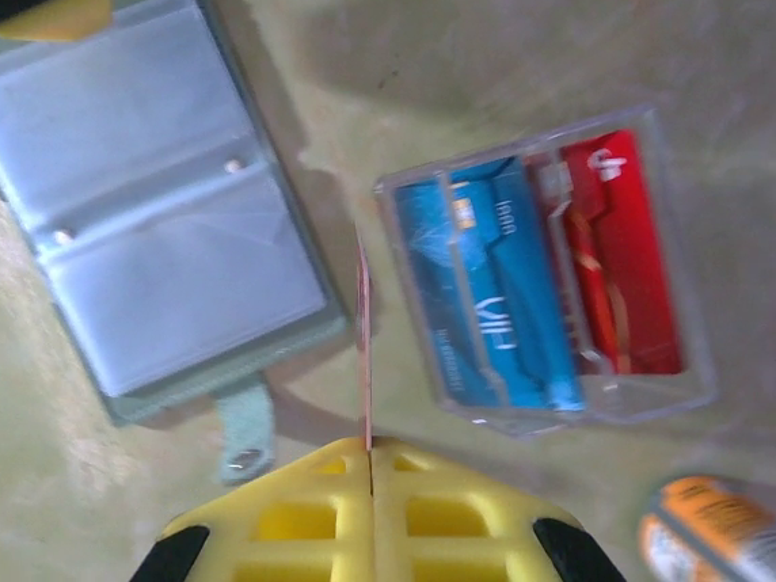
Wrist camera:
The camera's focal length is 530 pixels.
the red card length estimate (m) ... 0.083
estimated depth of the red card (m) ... 0.179
